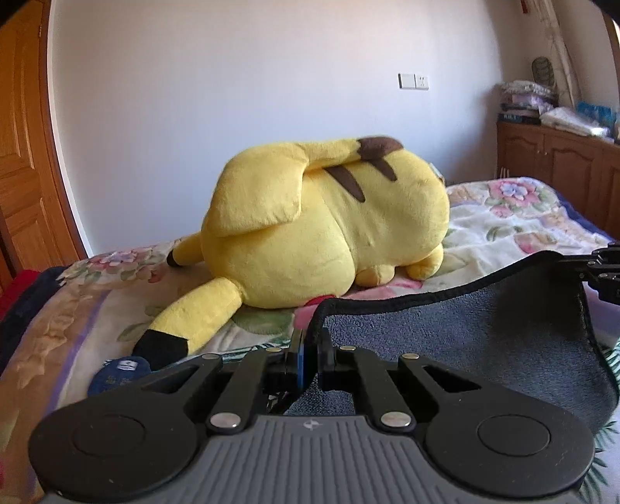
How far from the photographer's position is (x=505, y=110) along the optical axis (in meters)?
1.21

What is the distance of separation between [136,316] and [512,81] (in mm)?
1913

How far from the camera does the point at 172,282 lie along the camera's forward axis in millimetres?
481

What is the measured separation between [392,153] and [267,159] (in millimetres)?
187

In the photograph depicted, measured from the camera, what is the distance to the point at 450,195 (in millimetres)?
674

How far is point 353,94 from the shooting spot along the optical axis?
117.1 centimetres

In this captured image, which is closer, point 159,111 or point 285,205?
point 285,205

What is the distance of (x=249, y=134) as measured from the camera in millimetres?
1194

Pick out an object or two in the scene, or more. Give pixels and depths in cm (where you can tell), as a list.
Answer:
- large yellow plush toy (329, 225): 36.9 cm
- floral bedspread (523, 225): 52.8 cm
- wooden cabinet (562, 163)
- grey-blue towel (465, 341)

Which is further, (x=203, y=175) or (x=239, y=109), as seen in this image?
(x=203, y=175)

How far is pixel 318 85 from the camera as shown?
1131 mm

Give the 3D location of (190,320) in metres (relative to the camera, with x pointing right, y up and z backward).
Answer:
(-0.138, -0.058, -0.303)

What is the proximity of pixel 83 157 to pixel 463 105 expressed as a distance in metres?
2.03

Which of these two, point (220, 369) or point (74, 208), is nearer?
point (220, 369)

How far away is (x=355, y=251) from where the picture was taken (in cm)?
38.9

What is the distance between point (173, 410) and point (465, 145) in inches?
67.69

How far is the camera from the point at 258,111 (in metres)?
1.15

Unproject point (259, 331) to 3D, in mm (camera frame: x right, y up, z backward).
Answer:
(-64, -75, -337)
